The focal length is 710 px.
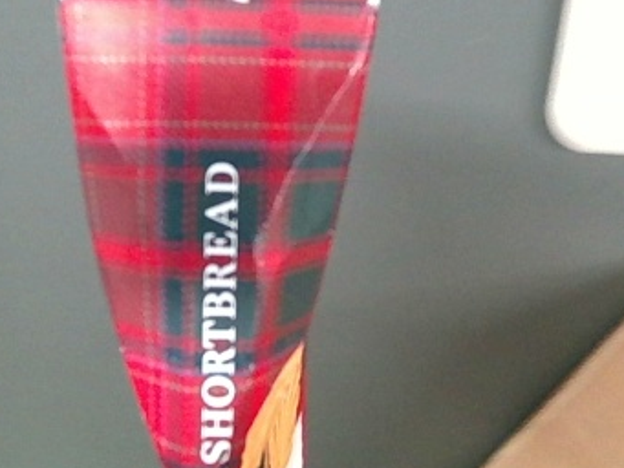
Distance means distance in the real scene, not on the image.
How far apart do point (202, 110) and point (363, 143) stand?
18.08 inches

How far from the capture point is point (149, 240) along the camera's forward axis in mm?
88

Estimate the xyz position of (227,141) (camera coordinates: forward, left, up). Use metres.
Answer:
(0.085, 0.010, 0.011)

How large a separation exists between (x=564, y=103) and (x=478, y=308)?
0.576 ft

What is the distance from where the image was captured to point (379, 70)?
51.7 cm

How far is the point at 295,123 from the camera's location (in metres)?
0.086

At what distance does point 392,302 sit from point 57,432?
31.8 centimetres

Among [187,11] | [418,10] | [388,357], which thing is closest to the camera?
[187,11]

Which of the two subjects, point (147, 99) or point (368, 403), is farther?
point (368, 403)

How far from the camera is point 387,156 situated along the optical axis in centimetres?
54.0

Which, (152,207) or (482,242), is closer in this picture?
(152,207)

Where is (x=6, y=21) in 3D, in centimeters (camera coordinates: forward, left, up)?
(49.5, 22.1, 15.4)

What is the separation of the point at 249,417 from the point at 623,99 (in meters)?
0.501

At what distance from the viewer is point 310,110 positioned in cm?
8.7

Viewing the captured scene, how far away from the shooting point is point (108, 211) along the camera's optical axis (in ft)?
0.291

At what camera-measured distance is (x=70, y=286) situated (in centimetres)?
57.2

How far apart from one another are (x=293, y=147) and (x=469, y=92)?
18.19 inches

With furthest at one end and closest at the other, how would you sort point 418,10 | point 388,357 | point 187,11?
point 388,357
point 418,10
point 187,11

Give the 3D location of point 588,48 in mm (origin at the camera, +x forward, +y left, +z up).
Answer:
(510, -196, 132)

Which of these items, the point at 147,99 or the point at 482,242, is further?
the point at 482,242

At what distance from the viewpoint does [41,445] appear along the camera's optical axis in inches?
24.77

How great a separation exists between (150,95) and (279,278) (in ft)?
0.094

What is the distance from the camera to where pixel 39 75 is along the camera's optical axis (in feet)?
1.673
